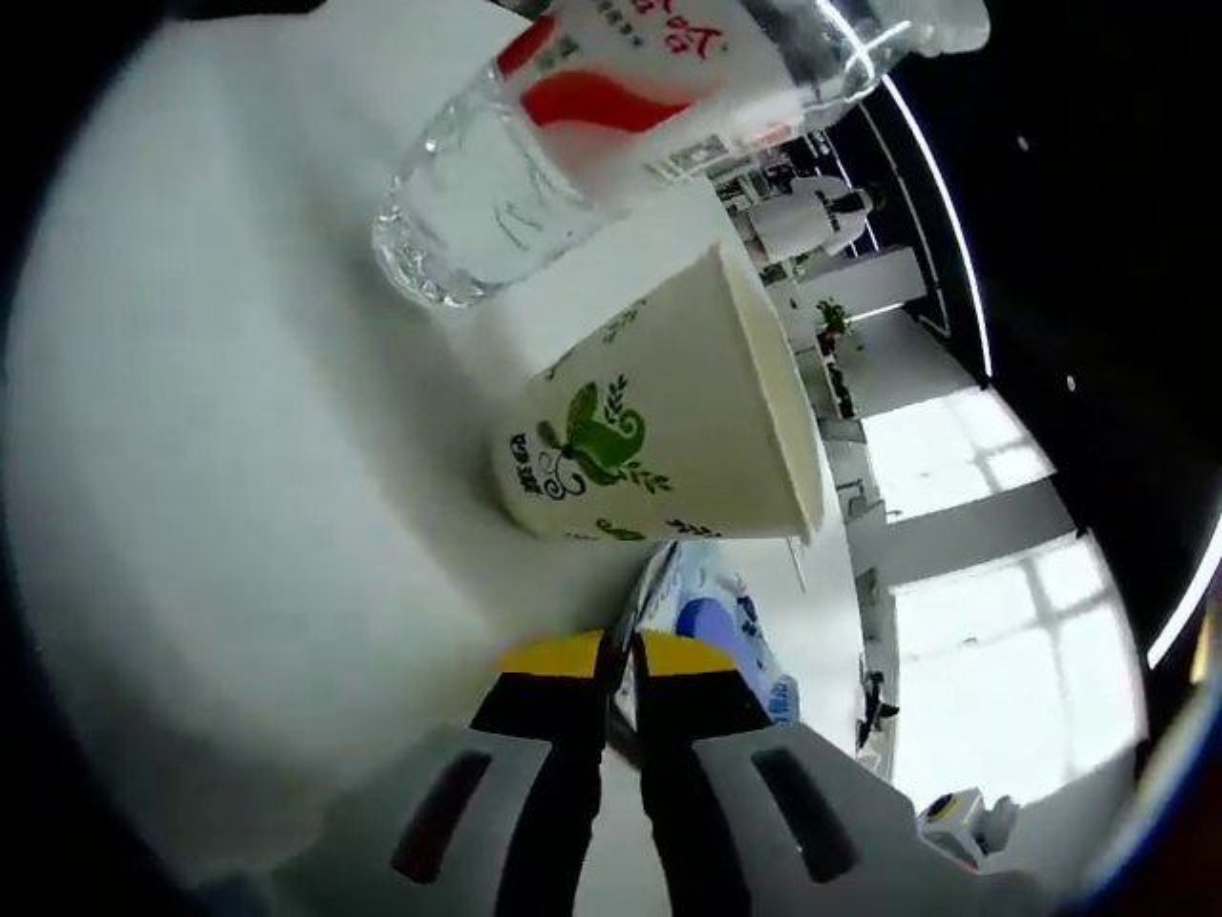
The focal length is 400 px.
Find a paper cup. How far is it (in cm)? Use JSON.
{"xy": [669, 430], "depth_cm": 7.6}
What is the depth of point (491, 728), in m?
0.061
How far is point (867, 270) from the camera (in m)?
4.468
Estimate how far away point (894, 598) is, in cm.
224.2
